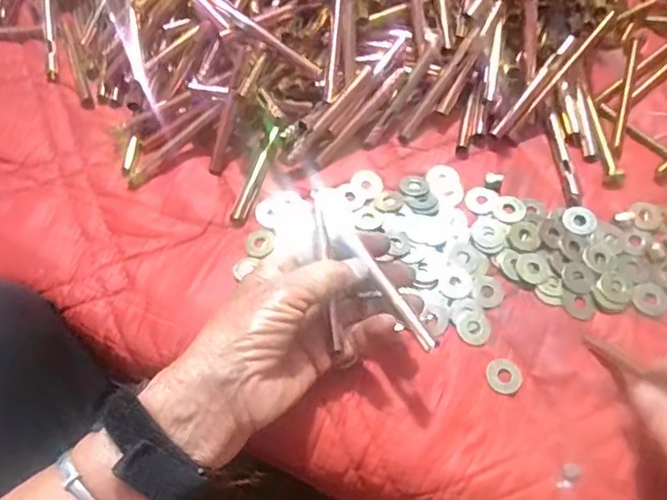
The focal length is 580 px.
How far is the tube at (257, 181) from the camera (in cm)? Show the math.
Endpoints: (278, 126), (234, 225)
Actual size ~ 7.8 cm
Size in the image = sqrt((278 - 234)**2 + (225 - 126)**2) = 108 px
Depth = focal length * actual size / size in the image = 580 * 7.8 / 108 = 41.9 cm
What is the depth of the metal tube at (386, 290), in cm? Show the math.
Endpoints: (340, 231), (429, 351)
Actual size ~ 8.4 cm
Size in the image = sqrt((429 - 340)**2 + (351 - 231)**2) = 149 px
Depth = focal length * actual size / size in the image = 580 * 8.4 / 149 = 32.7 cm
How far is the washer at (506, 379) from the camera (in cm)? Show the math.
Endpoints: (485, 377), (522, 377)
Actual size ~ 2.3 cm
Size in the image = 522 - 485 = 37 px
Depth = focal length * actual size / size in the image = 580 * 2.3 / 37 = 36.1 cm
